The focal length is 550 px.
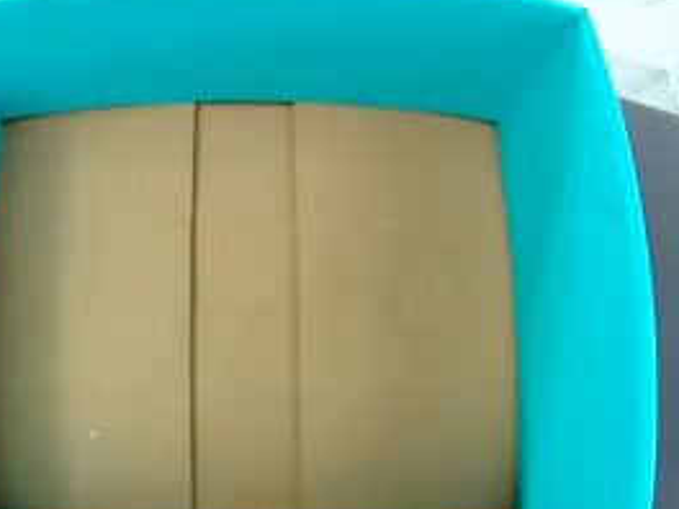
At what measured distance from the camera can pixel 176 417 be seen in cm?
30.8

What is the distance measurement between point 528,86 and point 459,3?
88 mm

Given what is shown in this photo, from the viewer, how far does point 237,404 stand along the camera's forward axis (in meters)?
0.316

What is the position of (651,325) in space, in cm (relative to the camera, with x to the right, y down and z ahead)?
(14.6, 2.4, 22.3)

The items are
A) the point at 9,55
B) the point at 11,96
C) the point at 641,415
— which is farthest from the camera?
the point at 11,96

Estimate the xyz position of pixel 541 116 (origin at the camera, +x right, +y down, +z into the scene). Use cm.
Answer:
(12.5, -9.1, 31.8)

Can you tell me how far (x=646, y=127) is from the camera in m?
0.424

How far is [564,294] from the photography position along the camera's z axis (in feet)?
0.966

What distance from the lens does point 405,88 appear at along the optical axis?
35.2 centimetres

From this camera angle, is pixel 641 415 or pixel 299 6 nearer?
pixel 641 415

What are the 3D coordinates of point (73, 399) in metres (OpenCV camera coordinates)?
(-0.166, 0.085, 0.302)

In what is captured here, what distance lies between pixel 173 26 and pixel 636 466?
323mm

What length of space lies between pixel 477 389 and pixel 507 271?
8.4 cm

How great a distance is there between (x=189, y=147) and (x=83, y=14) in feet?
0.398

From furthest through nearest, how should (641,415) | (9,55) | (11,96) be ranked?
1. (11,96)
2. (9,55)
3. (641,415)

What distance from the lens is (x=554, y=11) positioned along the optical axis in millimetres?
260

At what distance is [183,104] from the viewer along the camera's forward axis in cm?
35.7

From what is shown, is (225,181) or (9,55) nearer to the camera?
(9,55)

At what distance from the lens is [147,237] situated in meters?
0.333

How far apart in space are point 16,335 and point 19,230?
0.238 ft

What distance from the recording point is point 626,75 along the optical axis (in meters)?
1.343

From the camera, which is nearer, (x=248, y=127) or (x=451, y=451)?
(x=451, y=451)

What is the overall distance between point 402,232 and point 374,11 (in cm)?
14.5
